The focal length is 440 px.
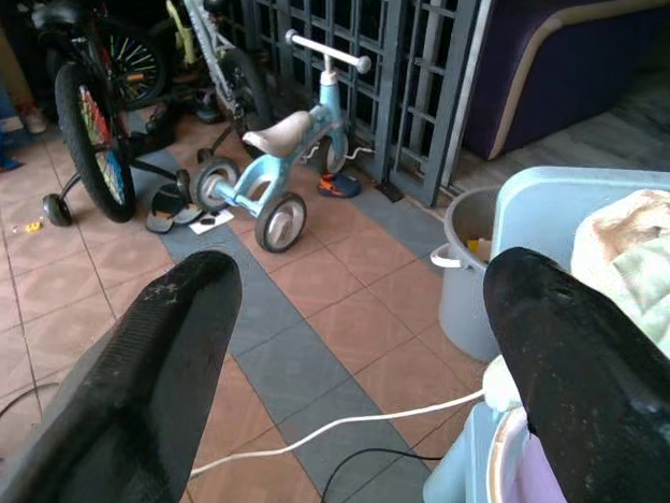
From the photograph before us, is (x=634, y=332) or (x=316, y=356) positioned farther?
(x=316, y=356)

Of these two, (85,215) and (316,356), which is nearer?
(316,356)

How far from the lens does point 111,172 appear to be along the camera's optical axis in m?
1.209

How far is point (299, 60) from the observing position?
5.135ft

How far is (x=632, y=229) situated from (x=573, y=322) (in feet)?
1.125

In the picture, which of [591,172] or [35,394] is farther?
[35,394]

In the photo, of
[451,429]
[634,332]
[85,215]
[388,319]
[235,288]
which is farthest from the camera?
[85,215]

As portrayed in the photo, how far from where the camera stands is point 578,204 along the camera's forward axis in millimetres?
375

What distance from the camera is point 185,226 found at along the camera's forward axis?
49.45 inches

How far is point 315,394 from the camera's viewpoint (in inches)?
35.68

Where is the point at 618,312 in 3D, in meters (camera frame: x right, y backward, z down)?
(0.046, -0.069, 0.010)

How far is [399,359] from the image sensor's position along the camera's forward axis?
96.1 cm

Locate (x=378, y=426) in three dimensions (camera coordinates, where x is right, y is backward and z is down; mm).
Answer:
(88, -864, 351)

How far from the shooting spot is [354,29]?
48.52 inches

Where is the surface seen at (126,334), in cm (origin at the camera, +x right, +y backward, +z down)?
(-3.1, -6.4, 1.2)

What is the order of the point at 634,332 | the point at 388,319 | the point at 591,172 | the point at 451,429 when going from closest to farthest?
the point at 634,332, the point at 591,172, the point at 451,429, the point at 388,319

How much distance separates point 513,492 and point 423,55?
1.069 m

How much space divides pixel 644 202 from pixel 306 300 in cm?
81.3

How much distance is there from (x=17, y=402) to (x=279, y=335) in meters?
0.548

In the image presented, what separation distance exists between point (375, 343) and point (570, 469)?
93.7cm

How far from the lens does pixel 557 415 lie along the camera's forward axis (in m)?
0.072

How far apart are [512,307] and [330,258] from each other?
108.5 cm

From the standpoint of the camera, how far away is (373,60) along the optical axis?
1.247m
